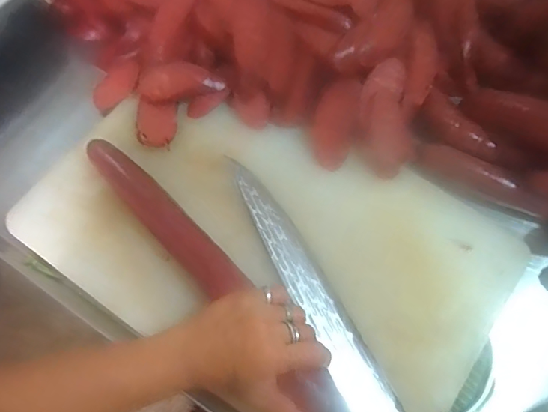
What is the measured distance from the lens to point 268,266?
41.9 cm

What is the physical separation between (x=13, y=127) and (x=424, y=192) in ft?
1.734

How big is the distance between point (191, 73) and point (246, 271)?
0.232m

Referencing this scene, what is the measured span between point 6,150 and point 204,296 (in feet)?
1.297

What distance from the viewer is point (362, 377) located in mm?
383

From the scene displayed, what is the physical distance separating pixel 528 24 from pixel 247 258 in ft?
1.397

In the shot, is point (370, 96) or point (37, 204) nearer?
point (37, 204)

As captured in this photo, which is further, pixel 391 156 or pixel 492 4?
pixel 492 4

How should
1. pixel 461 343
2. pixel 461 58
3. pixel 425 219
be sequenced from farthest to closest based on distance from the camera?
pixel 461 58
pixel 425 219
pixel 461 343

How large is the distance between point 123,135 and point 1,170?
0.257 meters

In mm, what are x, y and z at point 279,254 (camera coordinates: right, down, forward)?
(5, 48, 428)

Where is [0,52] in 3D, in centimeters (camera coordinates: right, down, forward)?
(-32.6, -17.9, 54.4)

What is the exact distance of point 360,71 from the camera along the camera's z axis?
477 mm

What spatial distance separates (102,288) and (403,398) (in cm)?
28.9

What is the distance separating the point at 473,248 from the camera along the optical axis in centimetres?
44.8

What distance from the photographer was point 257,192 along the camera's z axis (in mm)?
461

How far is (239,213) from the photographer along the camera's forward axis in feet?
1.468

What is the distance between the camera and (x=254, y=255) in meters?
0.425

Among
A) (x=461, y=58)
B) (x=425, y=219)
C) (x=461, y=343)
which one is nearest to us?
(x=461, y=343)

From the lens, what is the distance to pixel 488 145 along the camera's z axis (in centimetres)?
48.9

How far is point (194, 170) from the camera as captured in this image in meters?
0.465

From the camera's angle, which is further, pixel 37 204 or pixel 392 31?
pixel 392 31

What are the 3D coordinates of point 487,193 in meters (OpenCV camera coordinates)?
(0.223, -0.011, 0.483)
